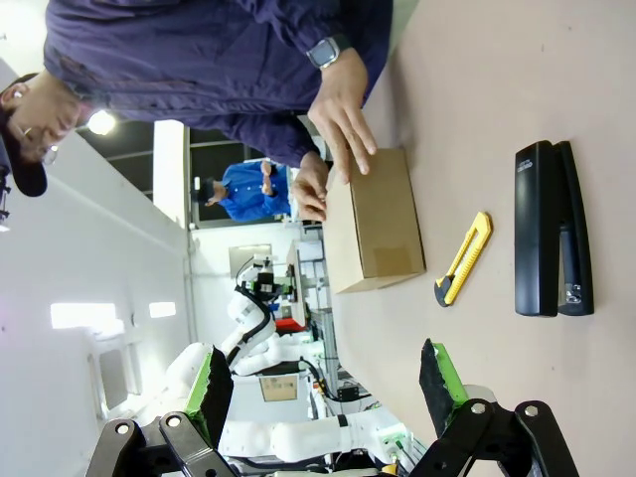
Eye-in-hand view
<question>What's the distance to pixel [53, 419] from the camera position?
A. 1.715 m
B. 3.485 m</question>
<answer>A</answer>
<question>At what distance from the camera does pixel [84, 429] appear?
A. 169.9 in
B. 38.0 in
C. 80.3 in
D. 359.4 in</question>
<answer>C</answer>
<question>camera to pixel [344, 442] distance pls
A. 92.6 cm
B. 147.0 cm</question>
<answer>A</answer>
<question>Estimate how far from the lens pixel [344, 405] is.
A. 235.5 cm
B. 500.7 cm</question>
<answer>A</answer>
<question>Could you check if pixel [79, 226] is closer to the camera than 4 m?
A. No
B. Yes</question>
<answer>B</answer>
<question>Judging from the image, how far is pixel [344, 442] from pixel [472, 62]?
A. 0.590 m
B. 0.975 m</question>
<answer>B</answer>
